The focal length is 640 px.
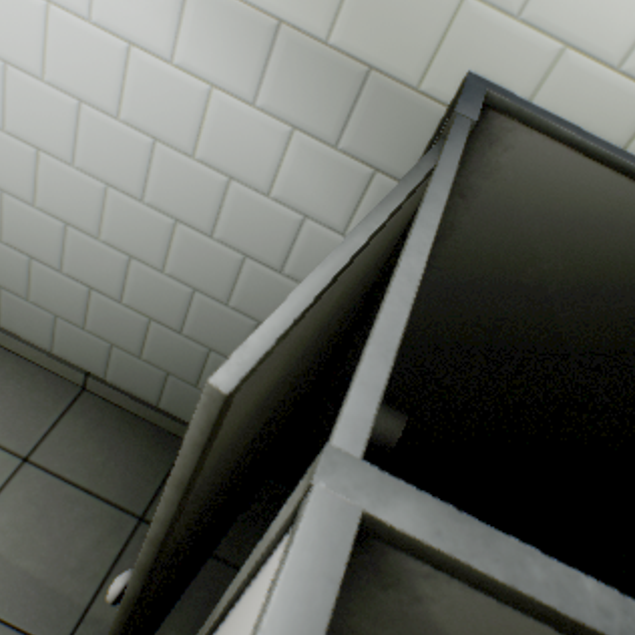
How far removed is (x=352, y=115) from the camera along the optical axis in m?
1.64

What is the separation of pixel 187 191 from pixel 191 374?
84cm

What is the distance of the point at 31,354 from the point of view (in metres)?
2.78

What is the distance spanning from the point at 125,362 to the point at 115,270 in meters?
0.48

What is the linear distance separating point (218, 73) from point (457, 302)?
90 centimetres

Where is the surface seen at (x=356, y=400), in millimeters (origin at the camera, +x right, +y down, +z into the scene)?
(43, 86, 695)

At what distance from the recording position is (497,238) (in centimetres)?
162

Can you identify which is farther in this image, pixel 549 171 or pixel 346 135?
pixel 346 135

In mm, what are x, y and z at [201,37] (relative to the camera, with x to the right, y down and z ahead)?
(-299, -734, 1634)

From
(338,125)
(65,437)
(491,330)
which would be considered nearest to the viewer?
(338,125)

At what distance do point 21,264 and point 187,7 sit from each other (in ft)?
4.28

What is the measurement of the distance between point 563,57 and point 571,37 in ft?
0.15

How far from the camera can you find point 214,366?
2.48m

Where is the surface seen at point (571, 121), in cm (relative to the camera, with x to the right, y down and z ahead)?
(60, -47, 147)

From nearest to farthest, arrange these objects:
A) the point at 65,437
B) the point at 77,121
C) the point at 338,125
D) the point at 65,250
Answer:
the point at 338,125 → the point at 77,121 → the point at 65,250 → the point at 65,437

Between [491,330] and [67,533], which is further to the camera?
[67,533]

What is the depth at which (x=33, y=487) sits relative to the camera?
2.49m

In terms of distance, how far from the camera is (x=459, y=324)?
6.04 ft

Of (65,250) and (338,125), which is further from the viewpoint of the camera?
(65,250)

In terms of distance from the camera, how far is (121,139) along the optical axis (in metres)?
1.93

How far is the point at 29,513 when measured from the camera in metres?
2.43

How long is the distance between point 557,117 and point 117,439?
2121 millimetres

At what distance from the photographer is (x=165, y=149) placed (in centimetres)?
190
